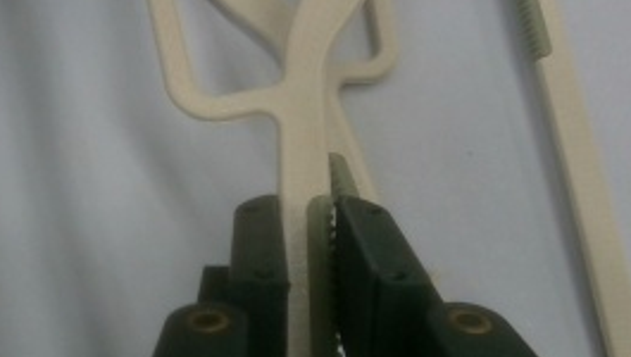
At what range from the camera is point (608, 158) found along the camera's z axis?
0.18m

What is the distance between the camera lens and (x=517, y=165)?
0.17 meters

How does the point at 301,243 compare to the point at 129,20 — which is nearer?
the point at 301,243

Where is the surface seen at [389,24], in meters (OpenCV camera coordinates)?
(0.023, -0.050, 0.175)

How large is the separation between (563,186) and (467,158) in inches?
1.30

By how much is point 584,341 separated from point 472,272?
0.132 ft

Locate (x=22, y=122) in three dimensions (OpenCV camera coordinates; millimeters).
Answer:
(-85, -16, 142)

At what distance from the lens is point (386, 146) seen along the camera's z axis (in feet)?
0.55

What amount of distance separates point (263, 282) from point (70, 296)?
8.7cm

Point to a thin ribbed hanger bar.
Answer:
(303, 155)

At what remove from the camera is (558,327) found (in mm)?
164

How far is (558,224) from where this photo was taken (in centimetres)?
17.2

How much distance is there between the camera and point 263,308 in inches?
2.85

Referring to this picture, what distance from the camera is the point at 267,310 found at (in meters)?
0.07

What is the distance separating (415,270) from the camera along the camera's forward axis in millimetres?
75

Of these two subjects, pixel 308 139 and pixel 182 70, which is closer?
pixel 308 139

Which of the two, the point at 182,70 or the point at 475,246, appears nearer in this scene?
the point at 182,70
